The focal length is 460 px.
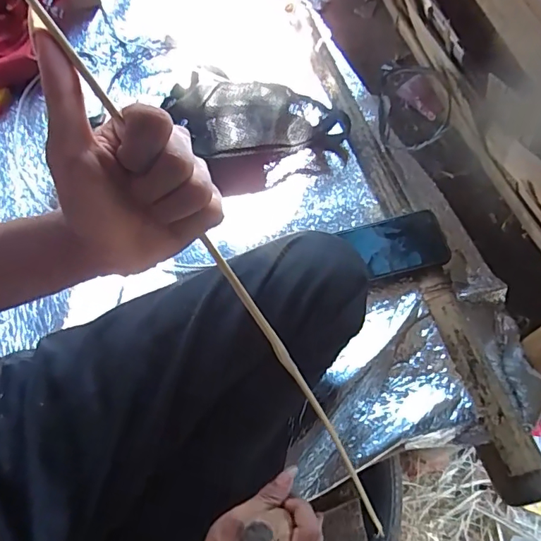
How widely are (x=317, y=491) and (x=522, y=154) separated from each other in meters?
0.437

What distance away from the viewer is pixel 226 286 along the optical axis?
436 mm

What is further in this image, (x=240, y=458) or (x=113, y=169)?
(x=240, y=458)

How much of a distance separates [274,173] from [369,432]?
372 mm

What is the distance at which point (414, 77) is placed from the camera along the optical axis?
0.776 m

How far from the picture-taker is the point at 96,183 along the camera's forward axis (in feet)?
0.807

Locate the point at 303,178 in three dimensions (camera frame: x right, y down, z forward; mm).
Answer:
(46, -131, 683)

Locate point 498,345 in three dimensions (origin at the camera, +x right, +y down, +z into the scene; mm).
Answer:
(284, 95, 595)

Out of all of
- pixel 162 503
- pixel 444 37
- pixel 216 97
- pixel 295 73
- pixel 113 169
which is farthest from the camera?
pixel 295 73

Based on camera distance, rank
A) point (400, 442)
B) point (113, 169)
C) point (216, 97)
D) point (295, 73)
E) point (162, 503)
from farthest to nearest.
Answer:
point (295, 73) > point (216, 97) > point (400, 442) > point (162, 503) > point (113, 169)

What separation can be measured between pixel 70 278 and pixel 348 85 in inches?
23.55

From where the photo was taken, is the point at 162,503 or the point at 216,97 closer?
the point at 162,503

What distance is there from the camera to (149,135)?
0.763 ft

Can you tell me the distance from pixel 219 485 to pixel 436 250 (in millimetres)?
391

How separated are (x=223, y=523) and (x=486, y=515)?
0.830 meters

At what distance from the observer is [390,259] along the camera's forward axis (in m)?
0.615

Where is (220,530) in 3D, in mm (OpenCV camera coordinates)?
(-44, 226, 392)

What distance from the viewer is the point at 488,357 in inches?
22.25

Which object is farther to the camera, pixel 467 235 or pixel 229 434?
pixel 467 235

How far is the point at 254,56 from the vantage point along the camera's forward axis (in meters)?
0.818

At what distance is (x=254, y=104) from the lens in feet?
2.194

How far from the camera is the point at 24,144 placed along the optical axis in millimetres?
685

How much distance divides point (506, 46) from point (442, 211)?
0.210 meters
